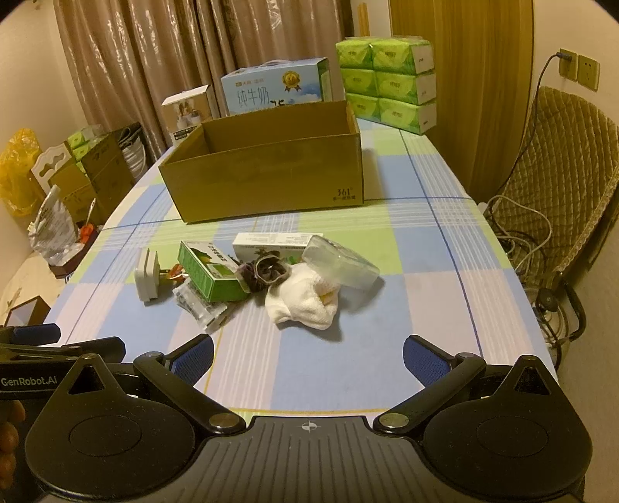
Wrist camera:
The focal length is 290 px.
Question: Estimate depth: the white cloth at (306, 297). In centimeters, please. Round it. Spell it out.
Answer: Twenty-nine centimetres

Question: Tell me how far into the scene the cardboard box at (295, 158) sits, measured from the camera. In centimeters, please. Round it. Spell it out.
Answer: Forty-one centimetres

Question: Planning a pinch grasp on the white cloth at (306, 297): how wide is it (centimeters)? Round it. Spell it out.
Answer: Eight centimetres

